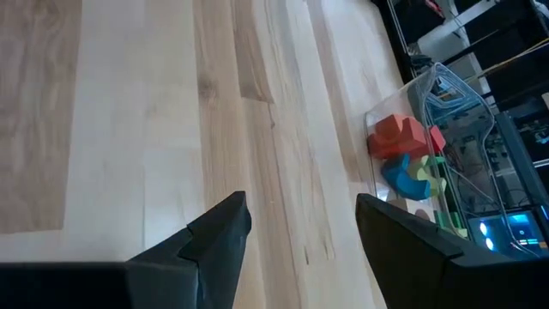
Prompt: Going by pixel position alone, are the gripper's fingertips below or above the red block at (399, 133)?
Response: below

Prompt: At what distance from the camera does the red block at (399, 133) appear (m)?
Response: 0.348 metres

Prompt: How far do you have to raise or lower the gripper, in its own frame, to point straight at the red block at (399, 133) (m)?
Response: 0.040 metres down

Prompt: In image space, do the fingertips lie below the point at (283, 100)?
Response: yes

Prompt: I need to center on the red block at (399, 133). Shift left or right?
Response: right

